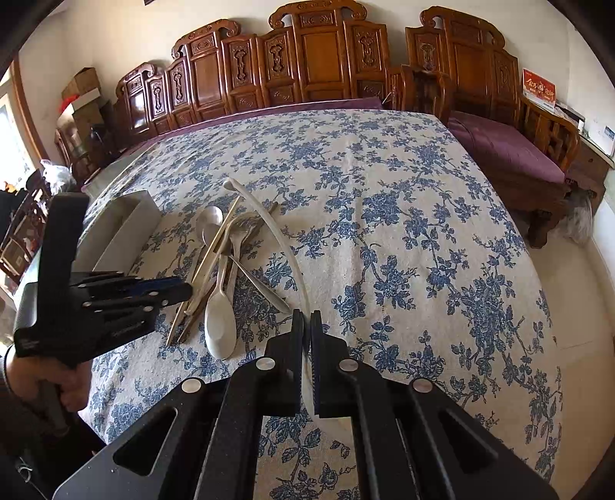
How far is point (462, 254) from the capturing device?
21.5cm

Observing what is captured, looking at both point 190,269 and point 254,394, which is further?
point 190,269

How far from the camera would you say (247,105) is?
1.136 metres

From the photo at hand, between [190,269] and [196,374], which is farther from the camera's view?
[190,269]

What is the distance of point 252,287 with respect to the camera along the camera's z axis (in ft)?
0.752

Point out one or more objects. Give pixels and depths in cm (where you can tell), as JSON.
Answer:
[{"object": "blue floral cloth", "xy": [403, 215], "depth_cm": 26.3}, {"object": "chopsticks", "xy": [225, 222], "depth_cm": 26.8}, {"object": "purple cushion", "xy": [507, 150]}, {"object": "long white ladle", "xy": [281, 239]}, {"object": "tray", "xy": [127, 227], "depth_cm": 26.3}]

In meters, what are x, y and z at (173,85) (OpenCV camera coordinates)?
(-0.889, -1.169, 1.081)

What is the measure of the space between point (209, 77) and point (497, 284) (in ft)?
5.334

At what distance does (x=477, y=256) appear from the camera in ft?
0.690

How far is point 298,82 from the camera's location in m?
1.008

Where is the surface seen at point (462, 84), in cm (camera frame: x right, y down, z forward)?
(82.0, -91.3, 77.1)

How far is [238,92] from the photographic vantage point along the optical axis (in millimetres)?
1089

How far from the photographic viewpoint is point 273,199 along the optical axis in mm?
317

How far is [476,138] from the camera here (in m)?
0.575

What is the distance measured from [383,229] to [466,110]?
1.233 meters

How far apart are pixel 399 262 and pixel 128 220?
35.2cm

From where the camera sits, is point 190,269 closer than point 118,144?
Yes

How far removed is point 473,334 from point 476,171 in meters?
0.306
